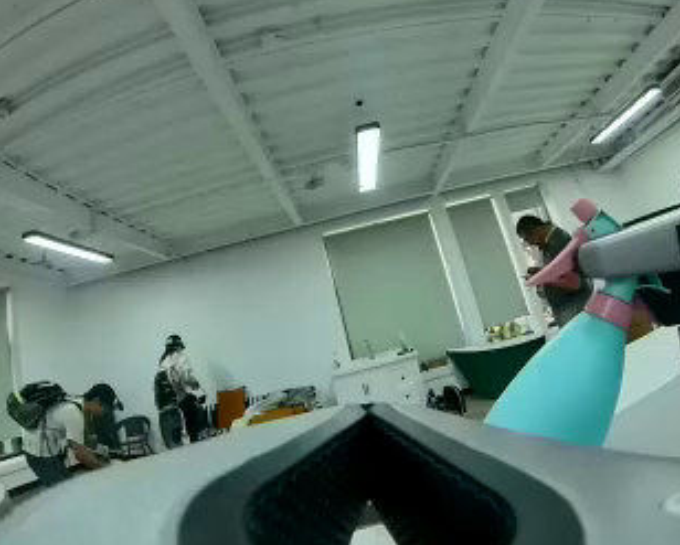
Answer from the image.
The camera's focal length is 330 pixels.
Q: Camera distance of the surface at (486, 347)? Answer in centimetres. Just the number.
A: 366
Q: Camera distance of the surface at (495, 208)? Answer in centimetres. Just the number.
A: 456
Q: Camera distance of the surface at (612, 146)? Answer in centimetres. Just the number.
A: 405
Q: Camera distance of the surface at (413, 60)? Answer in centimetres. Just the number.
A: 211
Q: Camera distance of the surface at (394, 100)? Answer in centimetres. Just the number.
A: 255
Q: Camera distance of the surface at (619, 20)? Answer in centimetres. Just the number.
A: 176
